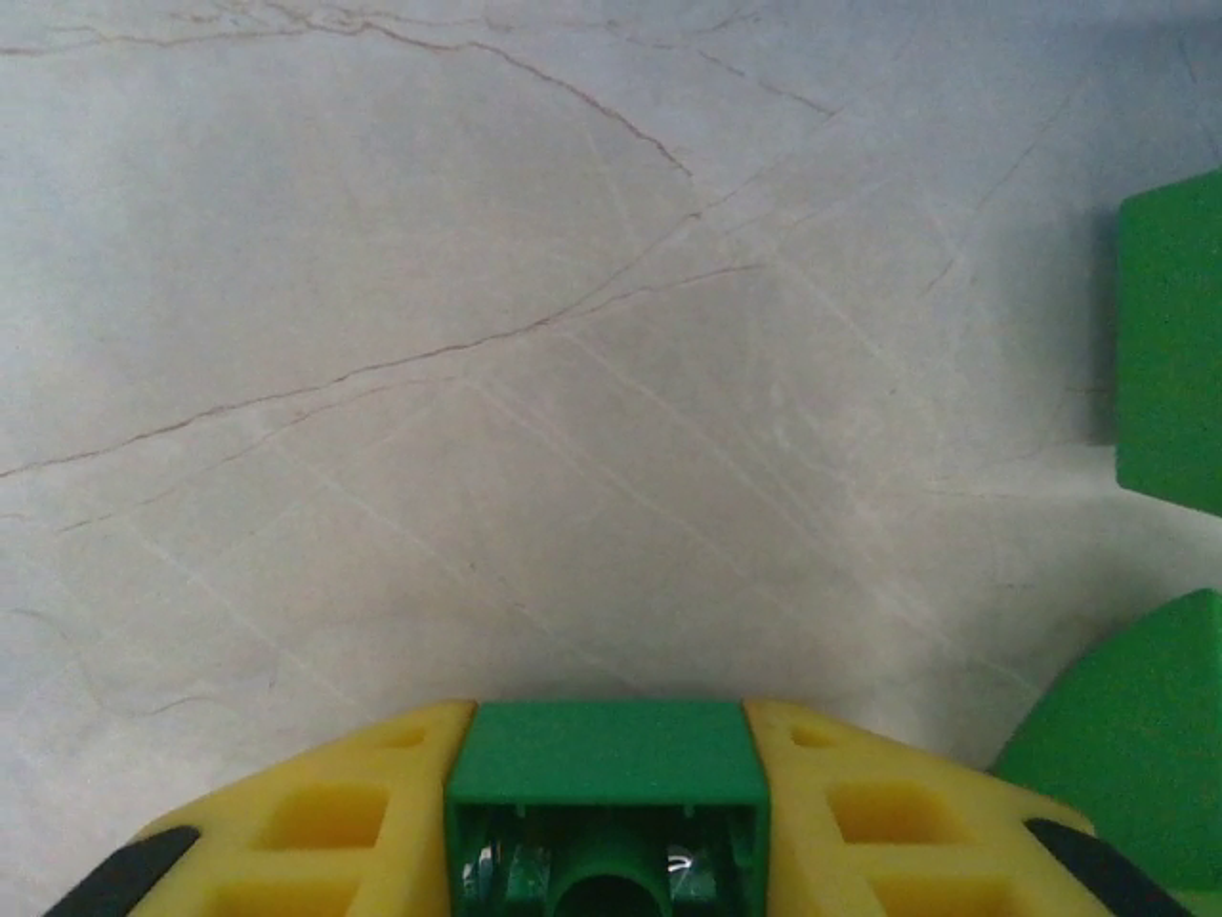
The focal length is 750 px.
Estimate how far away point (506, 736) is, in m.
0.08
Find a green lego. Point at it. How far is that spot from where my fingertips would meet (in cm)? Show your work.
Where the fingertips would meet: pixel (606, 745), depth ≈ 9.3 cm
Green lego: pixel (1169, 362), depth ≈ 7.4 cm
Forward = object depth − fingertip depth = 7.4 − 9.3 = -1.9 cm
Right of the fingertips ≈ 5.6 cm
Down from the fingertips ≈ -4.5 cm
Straight-line distance = √(forward² + right² + down²) = √((-1.9)² + 5.6² + (-4.5)²) = 7.4 cm
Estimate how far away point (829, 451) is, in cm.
8.9
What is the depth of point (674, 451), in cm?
9.0
